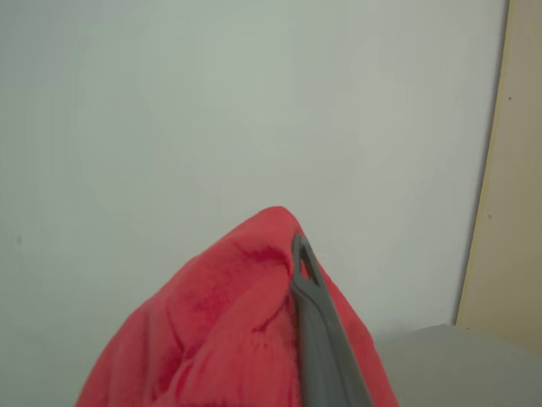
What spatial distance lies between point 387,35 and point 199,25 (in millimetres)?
436

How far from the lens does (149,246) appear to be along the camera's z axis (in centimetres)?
50.0

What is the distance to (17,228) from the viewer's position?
417mm

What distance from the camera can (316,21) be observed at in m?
0.59

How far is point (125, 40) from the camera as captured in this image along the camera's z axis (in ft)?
1.50

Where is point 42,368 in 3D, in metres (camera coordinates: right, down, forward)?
(-0.377, 0.270, 0.440)

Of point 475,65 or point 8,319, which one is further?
point 475,65

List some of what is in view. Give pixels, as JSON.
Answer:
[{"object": "clothing", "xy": [226, 316]}]

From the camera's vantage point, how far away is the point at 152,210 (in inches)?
19.55

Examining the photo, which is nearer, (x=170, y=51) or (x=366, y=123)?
(x=170, y=51)

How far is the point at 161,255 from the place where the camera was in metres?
0.51

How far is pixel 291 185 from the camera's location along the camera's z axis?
60.8cm

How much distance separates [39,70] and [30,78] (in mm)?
17

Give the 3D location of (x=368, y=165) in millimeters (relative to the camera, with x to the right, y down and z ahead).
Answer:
(245, -98, 692)

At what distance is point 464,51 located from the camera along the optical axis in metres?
0.71

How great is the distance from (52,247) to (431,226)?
0.89 metres

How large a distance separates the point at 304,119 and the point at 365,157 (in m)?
0.19

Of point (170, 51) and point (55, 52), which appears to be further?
point (170, 51)
